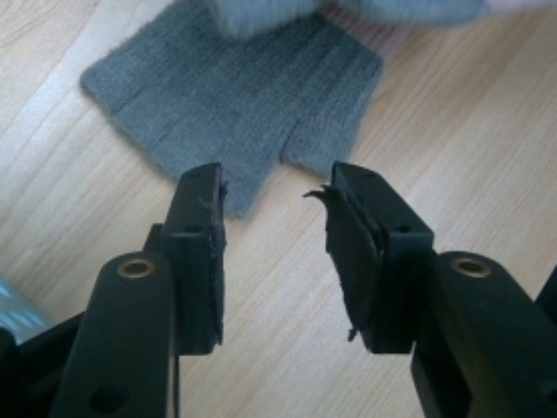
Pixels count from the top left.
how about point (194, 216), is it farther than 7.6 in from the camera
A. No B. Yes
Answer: A. No
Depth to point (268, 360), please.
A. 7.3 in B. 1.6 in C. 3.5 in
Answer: A. 7.3 in
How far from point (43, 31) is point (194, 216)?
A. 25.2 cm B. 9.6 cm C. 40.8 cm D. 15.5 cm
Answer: D. 15.5 cm
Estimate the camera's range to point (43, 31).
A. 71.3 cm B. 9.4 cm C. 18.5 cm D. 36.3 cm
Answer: C. 18.5 cm
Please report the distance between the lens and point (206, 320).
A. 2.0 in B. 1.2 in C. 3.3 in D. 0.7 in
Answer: C. 3.3 in
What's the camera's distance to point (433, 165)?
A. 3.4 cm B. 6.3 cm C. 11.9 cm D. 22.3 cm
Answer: D. 22.3 cm
